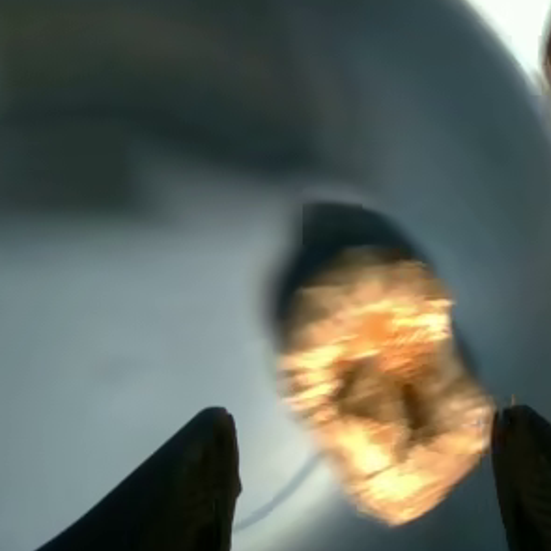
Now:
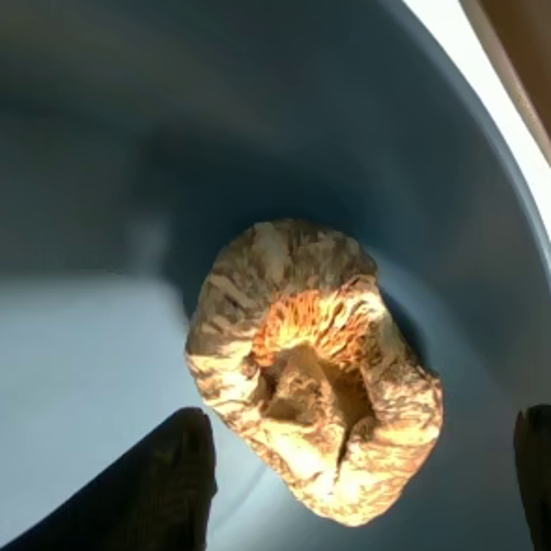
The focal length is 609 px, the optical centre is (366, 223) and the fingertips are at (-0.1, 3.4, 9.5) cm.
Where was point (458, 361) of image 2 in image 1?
[510, 385]
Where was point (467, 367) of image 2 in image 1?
[518, 390]
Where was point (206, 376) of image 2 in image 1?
[293, 375]
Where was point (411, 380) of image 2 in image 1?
[467, 397]
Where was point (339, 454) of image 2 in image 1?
[398, 455]
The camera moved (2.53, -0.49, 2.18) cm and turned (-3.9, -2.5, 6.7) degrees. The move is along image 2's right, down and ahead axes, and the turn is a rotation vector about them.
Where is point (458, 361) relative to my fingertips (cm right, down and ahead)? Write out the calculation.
Same point in image 1: (510, 385)
Lens distortion: small
Corrected for the turn = (510, 385) rotated by (3.9, 2.5, -6.7) degrees = (552, 324)
Parallax in x = 552 - 458 = 94 px
Pixels from centre = 552 - 366 = 186 px
Depth = (focal length · move right - pixels from centre · move ahead) / parallax = (609 · 2.53 - 186 · 2.18) / 94 = (1540.77 - 405.48) / 94 = 1135.29 / 94 = 12.1 cm
Right of the camera = (x - centre x) · depth / focal length = (458 - 366) · 12.1 / 609 = 1.8 cm
Down from the camera = (y - centre y) · depth / focal length = (361 - 223) · 12.1 / 609 = 2.7 cm
From the fingertips = (right, down, depth) - fingertips = (1.8, 2.7, 12.1) - (-0.1, 3.4, 9.5) = (1.9, -0.7, 2.6) cm
Is that point where the fingertips would close? no
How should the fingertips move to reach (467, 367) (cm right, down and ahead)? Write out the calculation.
Same point in image 1: (518, 390)
Lens distortion: small
Corrected for the turn = (518, 390) rotated by (3.9, 2.5, -6.7) degrees = (560, 328)
Parallax in x = 560 - 467 = 93 px
Pixels from centre = 560 - 366 = 194 px
Depth = (focal length · move right - pixels from centre · move ahead) / parallax = (609 · 2.53 - 194 · 2.18) / 93 = (1540.77 - 422.92) / 93 = 1117.85 / 93 = 12.0 cm
Right of the camera = (x - centre x) · depth / focal length = (467 - 366) · 12.0 / 609 = 2.0 cm
Down from the camera = (y - centre y) · depth / focal length = (367 - 223) · 12.0 / 609 = 2.8 cm
From the fingertips = (right, down, depth) - fingertips = (2.0, 2.8, 12.0) - (-0.1, 3.4, 9.5) = (2.1, -0.6, 2.5) cm
Is that point where the fingertips would close? no
